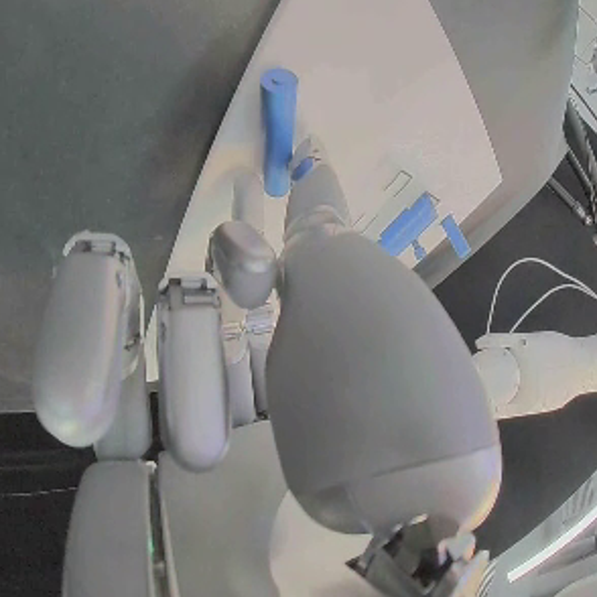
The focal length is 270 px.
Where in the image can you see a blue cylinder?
(277, 128)

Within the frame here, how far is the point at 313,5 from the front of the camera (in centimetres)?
7.6

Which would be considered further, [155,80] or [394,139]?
[394,139]

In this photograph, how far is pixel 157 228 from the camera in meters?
0.14

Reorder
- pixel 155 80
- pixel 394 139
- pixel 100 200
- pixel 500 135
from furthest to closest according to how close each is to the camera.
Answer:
pixel 500 135 → pixel 394 139 → pixel 100 200 → pixel 155 80

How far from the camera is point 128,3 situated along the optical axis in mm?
54

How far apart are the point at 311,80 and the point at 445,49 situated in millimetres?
85

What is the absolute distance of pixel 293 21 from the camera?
78 millimetres

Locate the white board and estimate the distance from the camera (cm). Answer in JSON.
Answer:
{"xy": [372, 35], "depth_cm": 9.4}

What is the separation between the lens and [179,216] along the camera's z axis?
5.39 inches

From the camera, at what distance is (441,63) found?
12.0 centimetres

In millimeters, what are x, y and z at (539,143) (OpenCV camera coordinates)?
(364, -173, 287)

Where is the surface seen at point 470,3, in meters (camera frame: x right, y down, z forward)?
(0.094, -0.123, 0.093)

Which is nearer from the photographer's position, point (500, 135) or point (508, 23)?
point (508, 23)

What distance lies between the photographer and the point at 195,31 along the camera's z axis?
7.2 cm

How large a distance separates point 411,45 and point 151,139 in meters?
0.13

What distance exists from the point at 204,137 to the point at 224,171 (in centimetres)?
1.8

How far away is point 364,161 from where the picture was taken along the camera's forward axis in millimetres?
158

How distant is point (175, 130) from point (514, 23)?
0.721 ft
